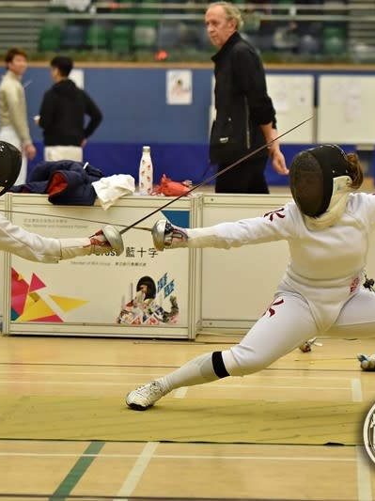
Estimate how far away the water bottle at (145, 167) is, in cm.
1551.4
